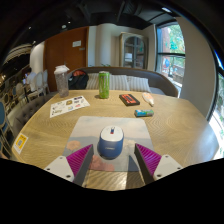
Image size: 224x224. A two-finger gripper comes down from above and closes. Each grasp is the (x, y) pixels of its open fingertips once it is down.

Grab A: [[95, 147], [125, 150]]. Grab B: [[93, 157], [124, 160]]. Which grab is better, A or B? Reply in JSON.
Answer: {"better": "A", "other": "slips"}

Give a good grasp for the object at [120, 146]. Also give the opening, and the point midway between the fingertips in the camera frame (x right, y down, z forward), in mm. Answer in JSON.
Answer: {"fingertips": [[96, 140], [126, 144]], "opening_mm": 85, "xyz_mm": [-2, 88, 235]}

